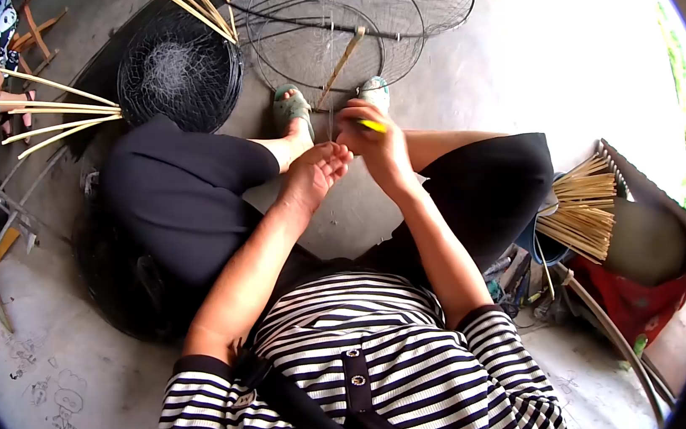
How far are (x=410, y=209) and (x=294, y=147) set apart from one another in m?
0.30

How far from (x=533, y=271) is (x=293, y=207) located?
1060mm

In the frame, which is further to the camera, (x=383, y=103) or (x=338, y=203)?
(x=338, y=203)

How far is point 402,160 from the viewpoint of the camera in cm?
31.7

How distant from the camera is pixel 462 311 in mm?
310

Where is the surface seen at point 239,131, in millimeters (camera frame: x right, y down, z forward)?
(-260, -211, 597)

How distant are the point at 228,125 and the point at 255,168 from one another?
0.24 m

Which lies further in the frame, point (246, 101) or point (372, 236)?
point (372, 236)

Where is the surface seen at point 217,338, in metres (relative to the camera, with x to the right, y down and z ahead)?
(-0.151, 0.151, 0.262)

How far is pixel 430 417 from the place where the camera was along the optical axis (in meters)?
0.15

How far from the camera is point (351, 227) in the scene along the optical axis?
70.4 centimetres

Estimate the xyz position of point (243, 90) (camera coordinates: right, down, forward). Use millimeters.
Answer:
(-249, -314, 566)

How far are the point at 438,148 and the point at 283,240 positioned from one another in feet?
1.02

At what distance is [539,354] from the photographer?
66.2cm

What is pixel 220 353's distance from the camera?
249 mm

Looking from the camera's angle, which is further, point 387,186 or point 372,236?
point 372,236

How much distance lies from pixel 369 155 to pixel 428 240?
135 millimetres

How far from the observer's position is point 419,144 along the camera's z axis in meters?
0.45

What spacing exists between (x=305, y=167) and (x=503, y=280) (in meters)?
0.87

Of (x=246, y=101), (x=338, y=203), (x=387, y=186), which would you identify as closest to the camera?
(x=387, y=186)

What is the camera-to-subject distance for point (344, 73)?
1.934 feet

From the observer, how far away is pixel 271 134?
566 millimetres

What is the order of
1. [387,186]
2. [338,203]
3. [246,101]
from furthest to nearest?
[338,203]
[246,101]
[387,186]
